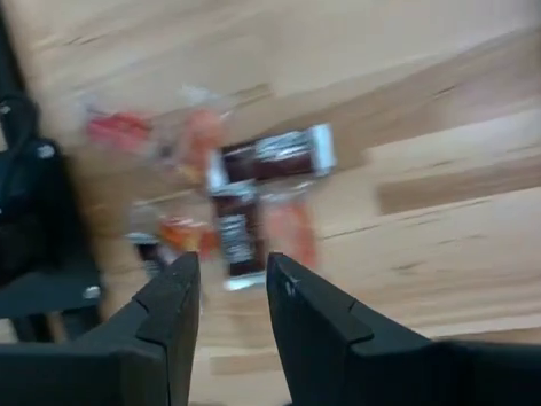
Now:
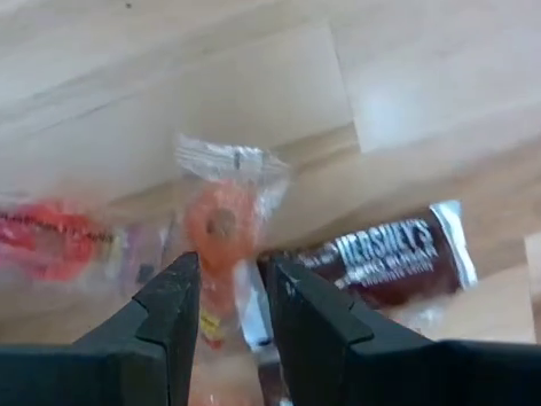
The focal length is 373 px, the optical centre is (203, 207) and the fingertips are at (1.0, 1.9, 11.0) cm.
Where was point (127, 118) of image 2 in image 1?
[164, 76]
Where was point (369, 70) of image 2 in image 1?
[278, 56]
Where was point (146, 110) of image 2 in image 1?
[171, 73]
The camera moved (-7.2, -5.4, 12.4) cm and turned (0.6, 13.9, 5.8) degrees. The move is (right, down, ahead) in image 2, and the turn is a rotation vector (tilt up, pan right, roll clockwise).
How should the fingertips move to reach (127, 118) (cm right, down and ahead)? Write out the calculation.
Match in image 1: (164, 76)
Lens distortion: small
Corrected for the turn = (164, 76) rotated by (-0.6, -13.9, -5.8) degrees = (55, 82)
Shift in x = 55 - 127 = -72 px
Pixels from centre = 55 - 203 = -148 px
Depth = (focal length * move right - pixels from centre * move ahead) / shift = (373 * (-7.2) - (-148) * 12.4) / (-72) = (-2685.6 - (-1835.2)) / (-72) = -850.4 / (-72) = 11.8 cm
Right of the camera = (x - centre x) * depth / focal length = (127 - 203) * 11.8 / 373 = -2.4 cm
Down from the camera = (y - centre y) * depth / focal length = (118 - 207) * 11.8 / 373 = -2.8 cm
Offset = (right, down, depth) - fingertips = (-2.4, -2.8, 11.8) - (1.0, 1.9, 11.0) = (-3.4, -4.7, 0.8) cm
Between the fingers? no
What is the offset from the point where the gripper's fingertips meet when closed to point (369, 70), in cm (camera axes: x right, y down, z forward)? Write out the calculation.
Match in image 1: (278, 56)
Lens distortion: small
Corrected for the turn = (278, 56) rotated by (-0.6, -13.9, -5.8) degrees = (171, 60)
Shift in x = 171 - 369 = -198 px
Pixels from centre = 171 - 203 = -32 px
Depth = (focal length * move right - pixels from centre * move ahead) / shift = (373 * (-7.2) - (-32) * 12.4) / (-198) = (-2685.6 - (-396.8)) / (-198) = -2288.8 / (-198) = 11.6 cm
Right of the camera = (x - centre x) * depth / focal length = (369 - 203) * 11.6 / 373 = 5.2 cm
Down from the camera = (y - centre y) * depth / focal length = (70 - 207) * 11.6 / 373 = -4.3 cm
Offset = (right, down, depth) - fingertips = (5.2, -4.3, 11.6) - (1.0, 1.9, 11.0) = (4.2, -6.2, 0.6) cm
Between the fingers? no
